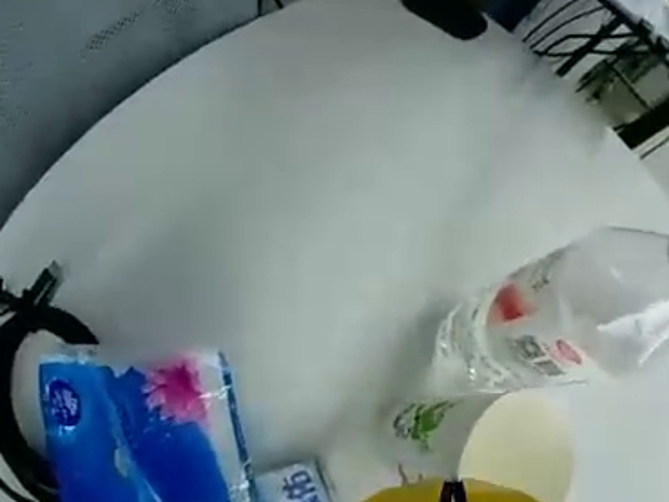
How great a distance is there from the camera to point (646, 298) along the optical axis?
0.299ft

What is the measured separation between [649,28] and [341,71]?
285 mm

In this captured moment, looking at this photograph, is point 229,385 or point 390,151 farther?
point 390,151

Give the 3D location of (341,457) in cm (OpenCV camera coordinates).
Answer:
(-0.1, 10.9, 18.3)

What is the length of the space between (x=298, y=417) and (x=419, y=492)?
0.361 ft

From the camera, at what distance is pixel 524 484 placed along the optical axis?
0.110 m

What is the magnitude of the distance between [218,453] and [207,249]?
0.109m

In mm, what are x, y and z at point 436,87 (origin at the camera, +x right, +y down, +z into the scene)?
(79, -145, 305)

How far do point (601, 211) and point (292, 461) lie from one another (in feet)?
1.130

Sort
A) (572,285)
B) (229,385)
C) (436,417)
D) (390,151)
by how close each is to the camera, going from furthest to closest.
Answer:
(390,151)
(229,385)
(436,417)
(572,285)

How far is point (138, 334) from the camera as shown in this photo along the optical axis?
0.187 metres

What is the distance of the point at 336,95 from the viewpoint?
27.6cm

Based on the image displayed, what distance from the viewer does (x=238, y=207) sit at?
22.6cm

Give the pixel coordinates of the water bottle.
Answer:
(604, 316)

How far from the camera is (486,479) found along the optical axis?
0.109m

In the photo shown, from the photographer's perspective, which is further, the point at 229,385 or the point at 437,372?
the point at 437,372

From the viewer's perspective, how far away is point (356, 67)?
0.960 ft

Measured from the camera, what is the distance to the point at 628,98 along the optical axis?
1.887 m
